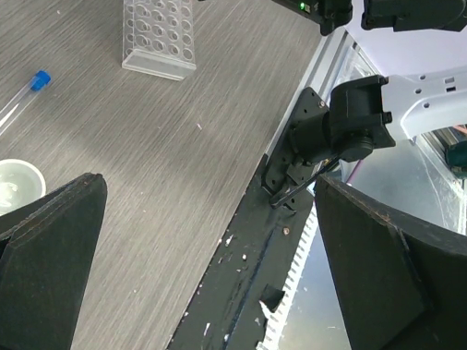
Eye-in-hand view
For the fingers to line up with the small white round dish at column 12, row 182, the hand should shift 0.159 metres left.
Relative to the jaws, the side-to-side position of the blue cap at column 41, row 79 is 0.156 metres left.
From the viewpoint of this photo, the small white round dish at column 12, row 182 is 0.285 metres away.
